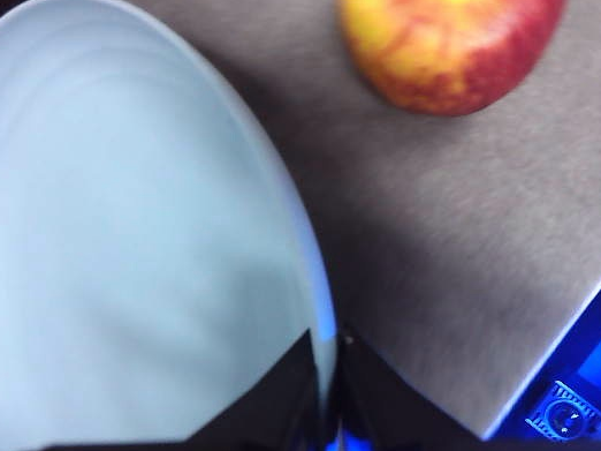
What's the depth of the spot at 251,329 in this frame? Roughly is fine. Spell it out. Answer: sixteen centimetres
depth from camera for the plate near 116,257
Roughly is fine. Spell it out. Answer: twenty centimetres
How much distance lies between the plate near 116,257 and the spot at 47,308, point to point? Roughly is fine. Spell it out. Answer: four centimetres
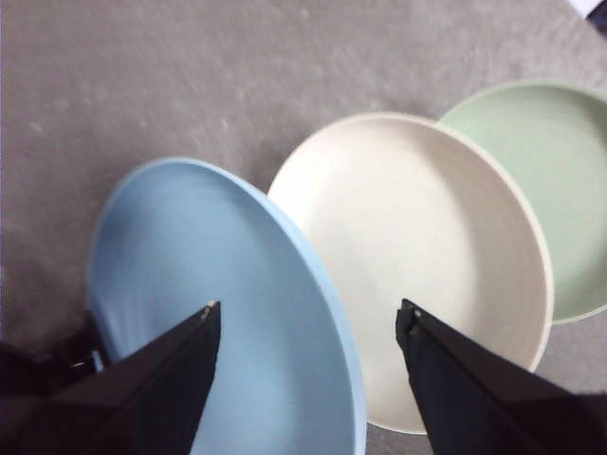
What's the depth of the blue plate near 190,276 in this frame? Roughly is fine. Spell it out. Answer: twenty-four centimetres
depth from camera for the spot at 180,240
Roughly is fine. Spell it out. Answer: twenty-four centimetres
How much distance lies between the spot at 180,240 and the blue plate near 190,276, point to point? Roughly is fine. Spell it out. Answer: two centimetres
